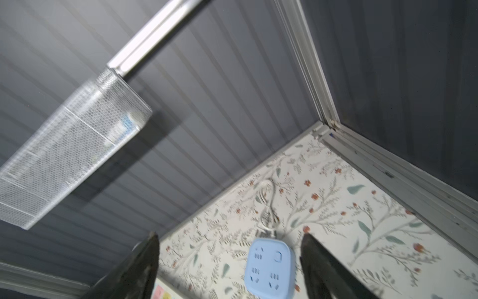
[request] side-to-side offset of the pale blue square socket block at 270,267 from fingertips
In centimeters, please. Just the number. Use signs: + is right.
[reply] 8.3
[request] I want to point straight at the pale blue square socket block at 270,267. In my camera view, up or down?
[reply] down
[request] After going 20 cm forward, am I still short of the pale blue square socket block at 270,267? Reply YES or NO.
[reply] NO.
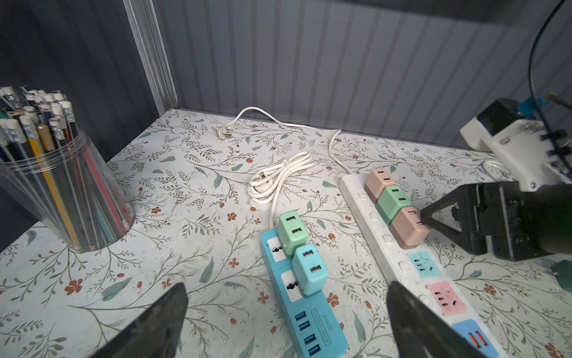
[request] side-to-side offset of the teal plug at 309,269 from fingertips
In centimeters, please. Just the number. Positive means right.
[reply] 2.7
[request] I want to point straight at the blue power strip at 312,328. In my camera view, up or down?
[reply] down
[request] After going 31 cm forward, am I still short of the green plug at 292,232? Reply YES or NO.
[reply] NO.
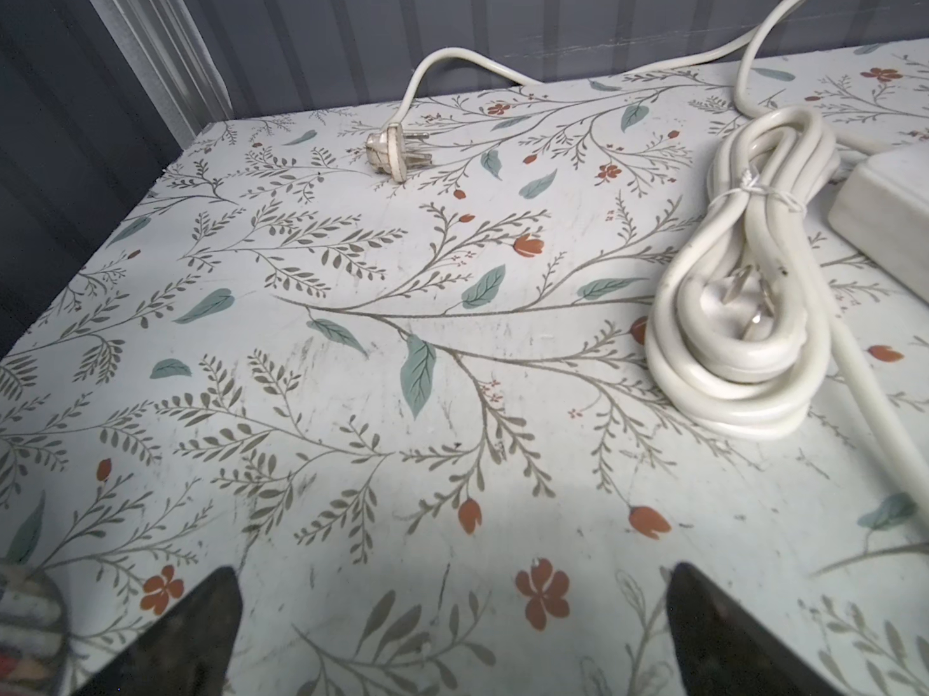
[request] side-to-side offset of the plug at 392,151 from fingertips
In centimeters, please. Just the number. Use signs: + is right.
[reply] -3.2
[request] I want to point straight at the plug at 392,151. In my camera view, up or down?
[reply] up
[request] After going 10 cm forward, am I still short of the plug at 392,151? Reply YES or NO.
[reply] YES.
